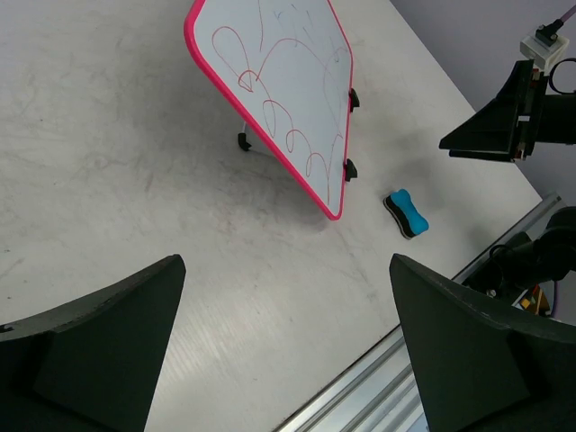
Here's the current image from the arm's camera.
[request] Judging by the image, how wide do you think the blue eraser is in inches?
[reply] My estimate is 1.3 inches.
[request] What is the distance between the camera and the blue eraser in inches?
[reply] 20.3 inches from the camera.
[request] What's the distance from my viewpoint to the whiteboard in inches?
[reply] The camera is 14.5 inches from the whiteboard.
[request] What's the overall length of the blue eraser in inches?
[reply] It's about 2.8 inches long.
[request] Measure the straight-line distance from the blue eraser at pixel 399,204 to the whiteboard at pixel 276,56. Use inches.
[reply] Close to 10.7 inches.
